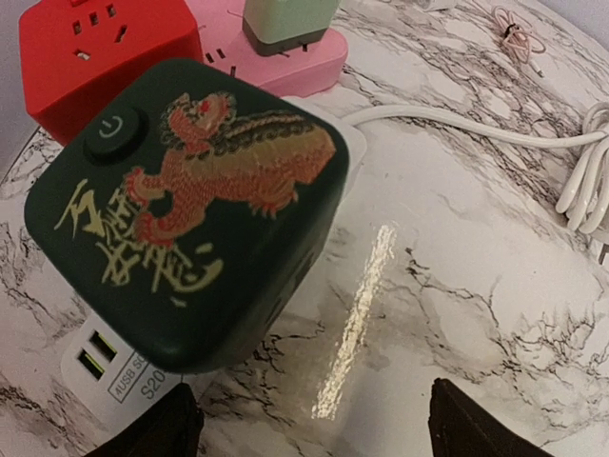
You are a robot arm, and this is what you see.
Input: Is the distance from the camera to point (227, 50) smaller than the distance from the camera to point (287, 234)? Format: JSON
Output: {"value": false}
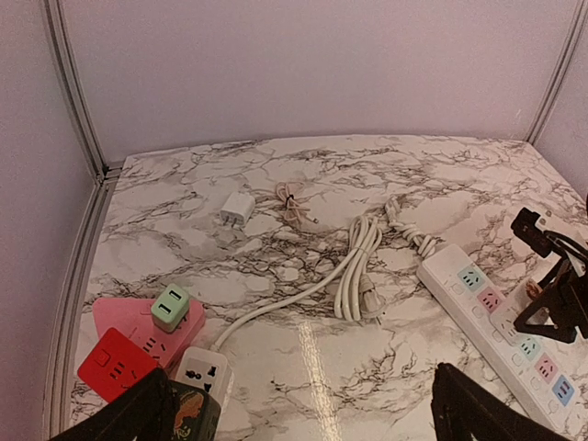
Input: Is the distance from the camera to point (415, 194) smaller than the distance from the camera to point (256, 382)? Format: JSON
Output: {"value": false}
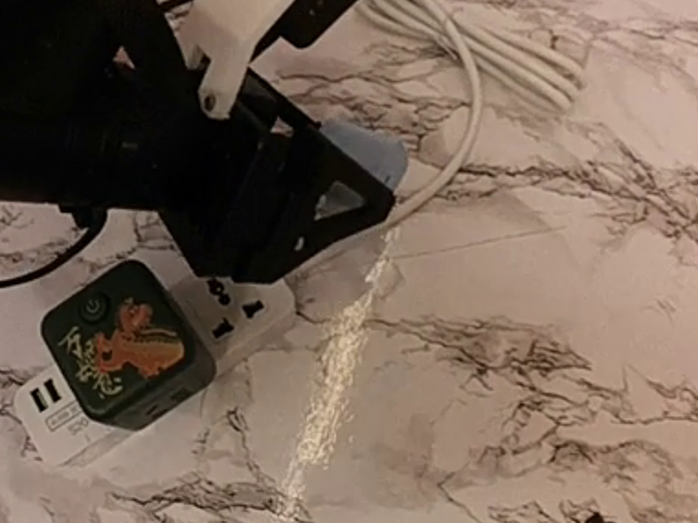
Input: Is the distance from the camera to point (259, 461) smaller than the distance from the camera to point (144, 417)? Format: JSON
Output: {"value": false}
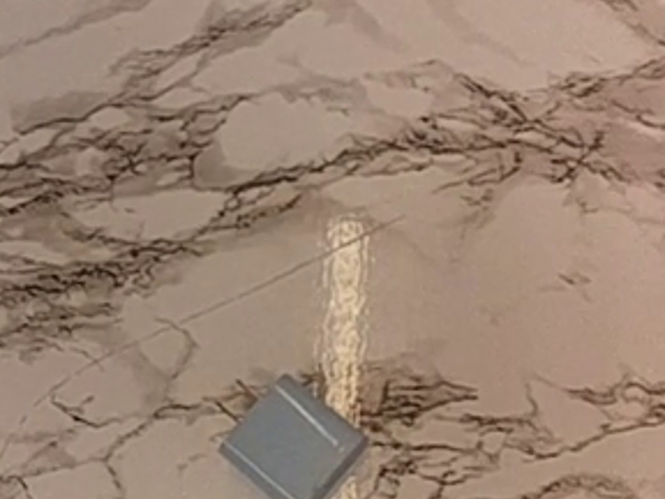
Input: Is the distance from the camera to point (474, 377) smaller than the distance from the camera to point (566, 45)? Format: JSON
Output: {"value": true}
